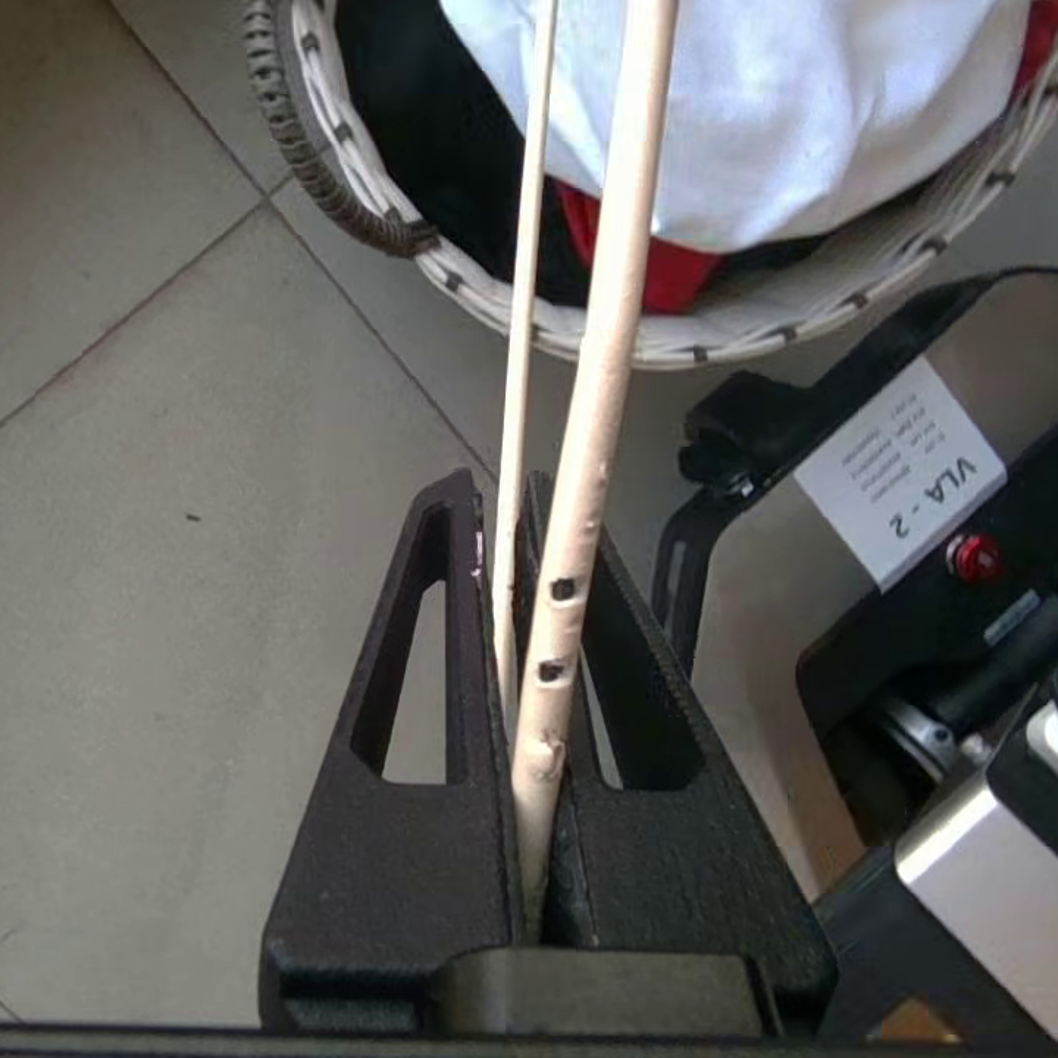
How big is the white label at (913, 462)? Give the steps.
Real size ~ 10.5 cm
Endpoints: (836, 529), (967, 416)
Size in pixels = sqrt((967 - 836)**2 + (529 - 416)**2) = 173 px
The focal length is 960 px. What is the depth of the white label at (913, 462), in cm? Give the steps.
Distance from the camera = focal length * real size / size in pixels = 960 * 10.5 / 173 = 58.3 cm
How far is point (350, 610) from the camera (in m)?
0.805
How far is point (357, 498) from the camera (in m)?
0.794
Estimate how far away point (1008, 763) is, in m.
0.409
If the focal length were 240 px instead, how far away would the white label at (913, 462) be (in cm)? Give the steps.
Distance from the camera = focal length * real size / size in pixels = 240 * 10.5 / 173 = 14.6 cm
